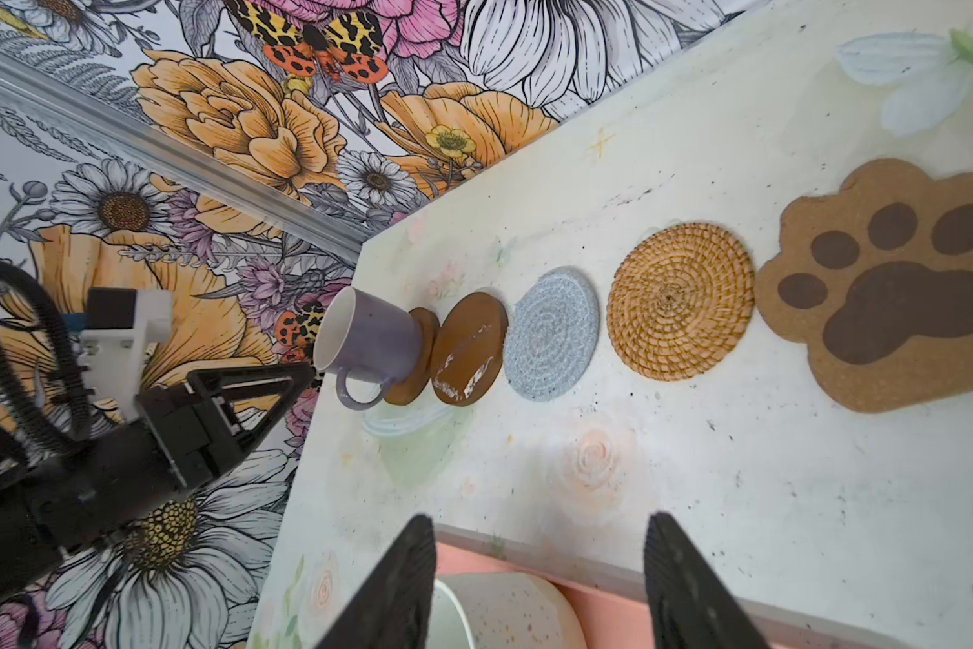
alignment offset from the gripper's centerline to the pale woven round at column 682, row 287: 10.2 cm to the right and 4.5 cm down
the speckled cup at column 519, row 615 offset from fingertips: 0.8 cm to the left, 15.9 cm down and 7.1 cm forward
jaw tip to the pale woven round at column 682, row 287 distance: 23.1 cm
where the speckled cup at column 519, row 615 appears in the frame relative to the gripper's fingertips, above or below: below
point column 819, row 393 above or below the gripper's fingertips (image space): above
